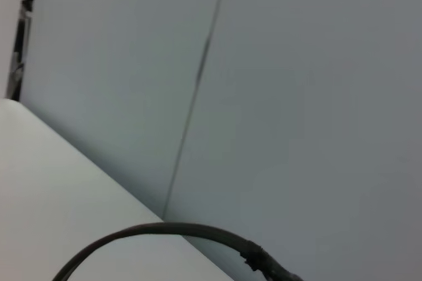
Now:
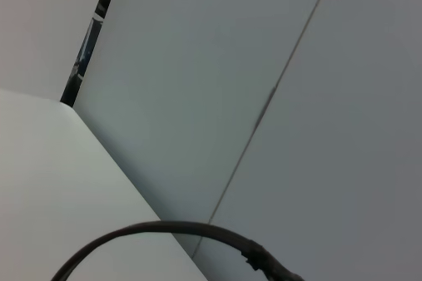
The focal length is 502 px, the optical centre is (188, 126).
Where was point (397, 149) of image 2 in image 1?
[327, 68]
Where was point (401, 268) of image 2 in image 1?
[350, 175]
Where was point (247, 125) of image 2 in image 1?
[190, 79]
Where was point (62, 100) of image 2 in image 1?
[5, 96]
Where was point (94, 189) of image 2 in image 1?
[55, 174]
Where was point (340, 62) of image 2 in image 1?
out of view
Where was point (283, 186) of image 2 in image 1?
[234, 129]
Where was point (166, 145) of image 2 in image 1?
[118, 118]
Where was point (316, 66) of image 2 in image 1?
[242, 8]
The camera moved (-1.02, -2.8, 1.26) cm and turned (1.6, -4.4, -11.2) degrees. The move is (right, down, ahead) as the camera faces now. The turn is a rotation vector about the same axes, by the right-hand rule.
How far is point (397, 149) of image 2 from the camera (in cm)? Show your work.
Match in image 1: (327, 68)
Lens distortion: small
Corrected for the turn = (327, 68) rotated by (-1.6, 4.4, 11.2) degrees = (376, 113)
Parallax in y = 113 − 149 = -36 px
Pixels from centre = 113 − 126 = -13 px
Depth = (focal length × move down − pixels from centre × move ahead) / parallax = (502 × (-2.8) − (-13) × 1.26) / (-36) = (-1405.6 − (-16.38)) / (-36) = -1389.22 / (-36) = 38.6 cm
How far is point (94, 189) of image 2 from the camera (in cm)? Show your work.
Match in image 1: (55, 174)
Lens distortion: small
Corrected for the turn = (55, 174) rotated by (-1.6, 4.4, 11.2) degrees = (87, 164)
Parallax in y = 164 − 189 = -25 px
Pixels from centre = 164 − 126 = 38 px
Depth = (focal length × move down − pixels from centre × move ahead) / parallax = (502 × (-2.8) − 38 × 1.26) / (-25) = (-1405.6 − 47.88) / (-25) = -1453.48 / (-25) = 58.1 cm
